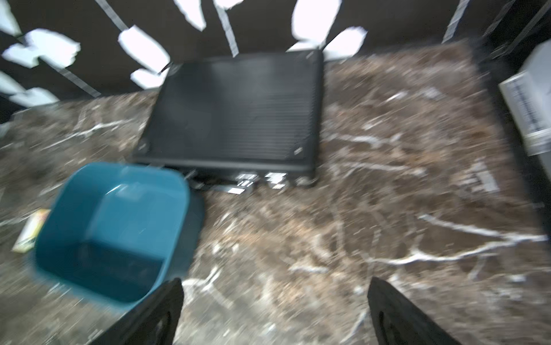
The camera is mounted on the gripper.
In this photo, of the spot at pixel <337, 295> and the spot at pixel <251, 231>, the one closer to the camera is the spot at pixel <337, 295>.
The distance separating the black ribbed case at <238, 113> and the spot at pixel <453, 133> is roughly 30.5 cm.
Of the two, the spot at pixel <491, 94> and the spot at pixel <499, 271>, the one nearest the camera is the spot at pixel <499, 271>.
A straight line from the spot at pixel <177, 13> to the spot at pixel <337, 295> would be 49.3 cm long.
The depth of the black ribbed case at <238, 113> is 28.9 cm.
Relative to the camera, the spot at pixel <177, 13> sits at a depth of 34.9 cm.
Measured in 3D, the distance from the spot at pixel <484, 308> to the spot at pixel <251, 231> is 27.0 cm.
